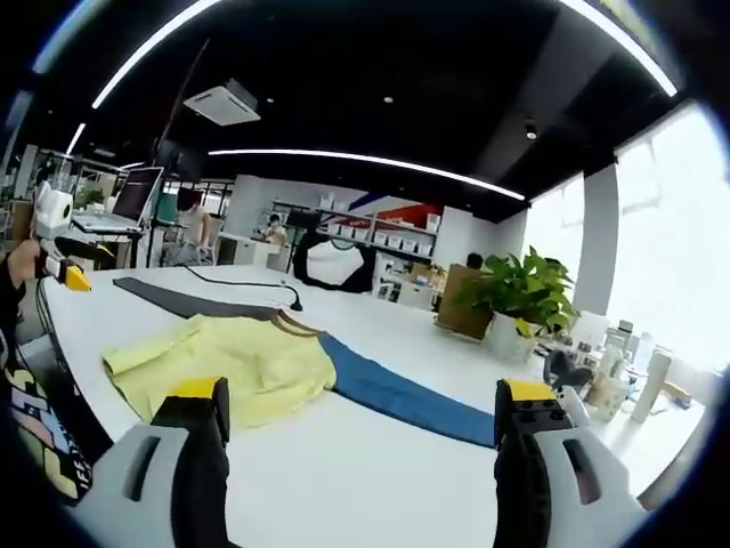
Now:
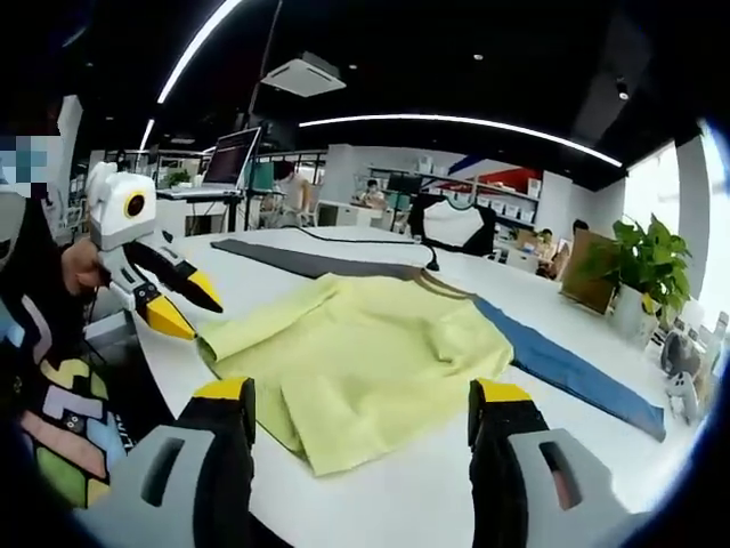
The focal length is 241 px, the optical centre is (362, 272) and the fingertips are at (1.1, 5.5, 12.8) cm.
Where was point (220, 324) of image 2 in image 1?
[113, 350]
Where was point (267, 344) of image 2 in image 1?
[143, 367]
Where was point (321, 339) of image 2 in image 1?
[179, 367]
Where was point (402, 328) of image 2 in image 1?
[241, 360]
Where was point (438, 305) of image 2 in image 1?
[280, 342]
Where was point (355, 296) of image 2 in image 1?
[212, 334]
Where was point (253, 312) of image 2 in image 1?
[136, 342]
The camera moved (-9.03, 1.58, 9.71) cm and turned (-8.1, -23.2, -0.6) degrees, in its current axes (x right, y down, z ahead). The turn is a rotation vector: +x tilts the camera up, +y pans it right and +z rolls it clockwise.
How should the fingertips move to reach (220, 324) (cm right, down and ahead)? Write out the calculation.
In image 1: (113, 350)
Lens distortion: too large to triangulate
Depth ≈ 19.8 cm
Right of the camera ≈ -13.6 cm
Down from the camera ≈ 5.0 cm
Offset = (right, down, depth) − fingertips = (-13.6, 5.0, 19.8) − (1.1, 5.5, 12.8) = (-14.7, -0.5, 7.0) cm
Between the fingers? no
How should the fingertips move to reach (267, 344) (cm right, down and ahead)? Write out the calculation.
In image 1: (143, 367)
Lens distortion: too large to triangulate
Depth ≈ 20.6 cm
Right of the camera ≈ -8.9 cm
Down from the camera ≈ 6.7 cm
Offset = (right, down, depth) − fingertips = (-8.9, 6.7, 20.6) − (1.1, 5.5, 12.8) = (-10.0, 1.2, 7.8) cm
Between the fingers? no
